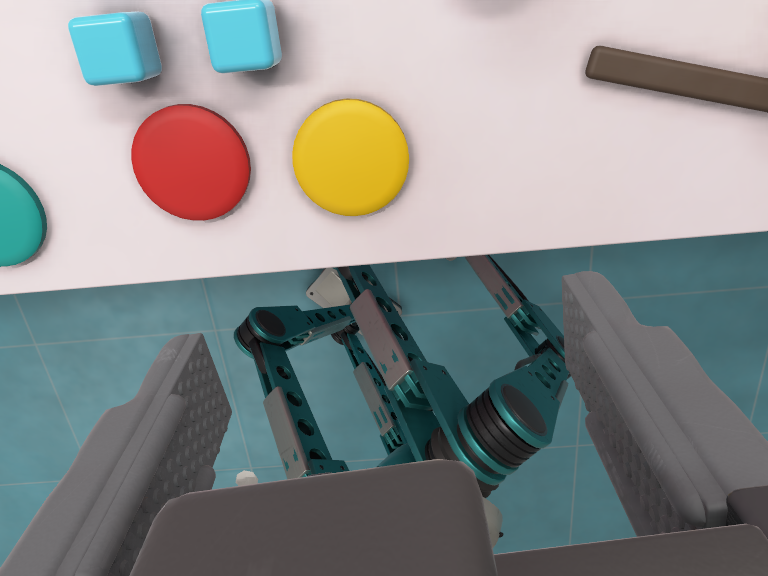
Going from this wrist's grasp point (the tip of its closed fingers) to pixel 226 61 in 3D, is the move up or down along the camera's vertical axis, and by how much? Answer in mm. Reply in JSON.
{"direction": "up", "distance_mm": 135}

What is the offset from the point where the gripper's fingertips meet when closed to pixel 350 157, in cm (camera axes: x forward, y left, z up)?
(19.3, 2.1, 9.6)

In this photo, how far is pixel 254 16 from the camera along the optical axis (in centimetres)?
29.3

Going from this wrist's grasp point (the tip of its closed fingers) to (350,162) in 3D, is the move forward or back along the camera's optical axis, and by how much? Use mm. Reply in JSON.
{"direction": "forward", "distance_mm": 195}

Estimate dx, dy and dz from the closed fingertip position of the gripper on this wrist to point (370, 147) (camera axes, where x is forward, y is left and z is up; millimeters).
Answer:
(190, 9, 101)

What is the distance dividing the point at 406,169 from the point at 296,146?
0.068 m

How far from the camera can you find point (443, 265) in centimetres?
132.6

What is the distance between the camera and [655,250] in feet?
4.290

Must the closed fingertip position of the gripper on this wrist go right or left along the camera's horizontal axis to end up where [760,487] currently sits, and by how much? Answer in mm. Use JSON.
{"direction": "right", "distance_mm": 51}

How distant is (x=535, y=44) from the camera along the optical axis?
0.330 metres

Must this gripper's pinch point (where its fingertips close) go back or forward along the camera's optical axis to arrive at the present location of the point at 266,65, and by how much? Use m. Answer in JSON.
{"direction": "forward", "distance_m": 0.148}

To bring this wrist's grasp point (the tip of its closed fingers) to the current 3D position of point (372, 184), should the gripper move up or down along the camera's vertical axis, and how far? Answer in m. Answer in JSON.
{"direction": "up", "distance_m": 0.081}

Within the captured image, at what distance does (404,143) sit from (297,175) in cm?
6.9

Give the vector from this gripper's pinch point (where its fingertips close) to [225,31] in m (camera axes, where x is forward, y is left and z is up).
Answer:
(0.139, 0.082, 0.148)

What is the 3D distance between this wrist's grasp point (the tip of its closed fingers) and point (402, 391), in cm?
52.3

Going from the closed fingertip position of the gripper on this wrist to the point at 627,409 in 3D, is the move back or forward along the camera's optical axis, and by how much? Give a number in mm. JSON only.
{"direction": "back", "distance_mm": 55}

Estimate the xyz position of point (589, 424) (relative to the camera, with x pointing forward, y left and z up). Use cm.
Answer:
(13.2, -4.7, -3.1)

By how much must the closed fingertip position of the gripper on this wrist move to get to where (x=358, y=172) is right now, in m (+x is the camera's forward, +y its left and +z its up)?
(0.197, 0.016, 0.087)

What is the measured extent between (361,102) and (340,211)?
68 mm

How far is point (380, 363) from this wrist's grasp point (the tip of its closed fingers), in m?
0.544
